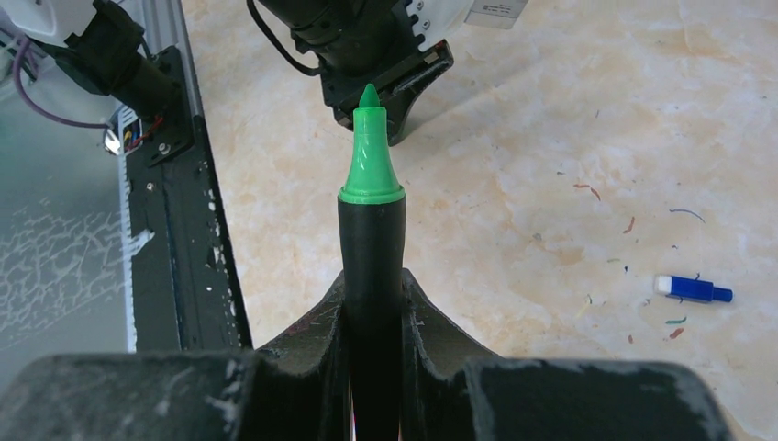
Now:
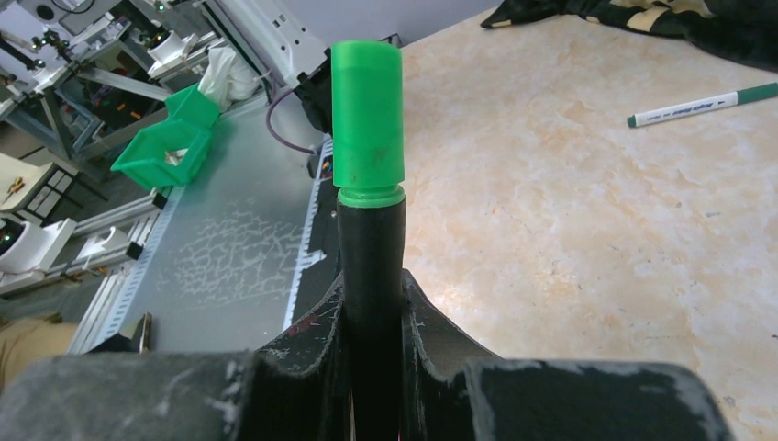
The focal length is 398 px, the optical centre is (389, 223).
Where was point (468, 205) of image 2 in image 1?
[290, 136]
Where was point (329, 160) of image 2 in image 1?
[131, 130]
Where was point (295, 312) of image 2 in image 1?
[139, 305]
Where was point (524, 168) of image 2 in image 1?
hidden
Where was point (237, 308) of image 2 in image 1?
[63, 326]
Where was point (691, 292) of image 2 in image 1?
[496, 157]
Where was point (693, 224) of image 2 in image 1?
[487, 97]
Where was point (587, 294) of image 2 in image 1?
[416, 186]
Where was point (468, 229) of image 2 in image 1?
[296, 159]
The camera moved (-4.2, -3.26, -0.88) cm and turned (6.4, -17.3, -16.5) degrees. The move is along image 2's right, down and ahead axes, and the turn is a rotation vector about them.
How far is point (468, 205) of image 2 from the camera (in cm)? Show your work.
Match in image 1: (290, 136)
Lens distortion: small
Corrected for the turn = (290, 136) rotated by (-6.4, 17.3, 16.5) degrees = (433, 176)
Shift in x = 433 - 468 = -35 px
Pixels from centre = 433 - 389 = 44 px
Depth = (focal length × move right - pixels from centre × move ahead) / shift = (398 × (-4.2) - 44 × (-0.88)) / (-35) = (-1671.6 - (-38.72)) / (-35) = -1632.88 / (-35) = 46.7 cm
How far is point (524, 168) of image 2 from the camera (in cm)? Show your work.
Match in image 1: hidden, so can't triangulate
Depth ≈ 45.8 cm
